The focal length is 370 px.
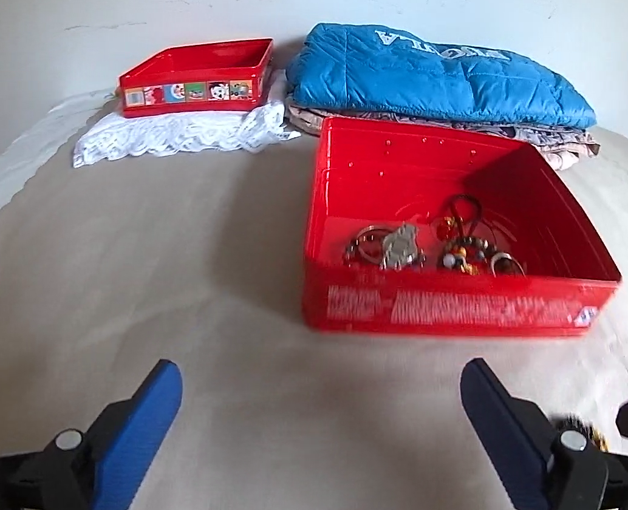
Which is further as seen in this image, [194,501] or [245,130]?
[245,130]

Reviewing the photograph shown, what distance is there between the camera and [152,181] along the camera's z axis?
410 mm

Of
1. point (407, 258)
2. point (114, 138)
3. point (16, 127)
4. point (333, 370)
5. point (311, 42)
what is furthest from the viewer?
point (16, 127)

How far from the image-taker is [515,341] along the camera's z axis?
25.7cm

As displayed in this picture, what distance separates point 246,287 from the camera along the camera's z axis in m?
0.294

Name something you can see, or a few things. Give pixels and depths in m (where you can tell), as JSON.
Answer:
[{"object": "white lace cloth", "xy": [180, 135]}, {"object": "red box", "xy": [453, 302], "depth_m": 0.233}, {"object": "blue quilted jacket", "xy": [435, 77], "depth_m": 0.449}]

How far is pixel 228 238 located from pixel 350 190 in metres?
0.145

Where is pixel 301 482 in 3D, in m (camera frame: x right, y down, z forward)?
(-0.008, 0.130, 0.186)

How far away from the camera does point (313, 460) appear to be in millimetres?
196

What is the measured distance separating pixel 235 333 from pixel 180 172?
0.814 ft

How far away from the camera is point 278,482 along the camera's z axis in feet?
0.607

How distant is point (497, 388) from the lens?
0.294 feet

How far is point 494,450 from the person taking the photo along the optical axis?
0.082m

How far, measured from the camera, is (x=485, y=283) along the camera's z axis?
0.220 meters

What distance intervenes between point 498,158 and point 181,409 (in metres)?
0.415

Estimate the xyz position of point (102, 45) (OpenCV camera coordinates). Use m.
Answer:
(-0.469, -0.467, 0.633)

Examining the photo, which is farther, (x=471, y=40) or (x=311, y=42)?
(x=471, y=40)

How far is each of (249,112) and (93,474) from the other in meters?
0.506
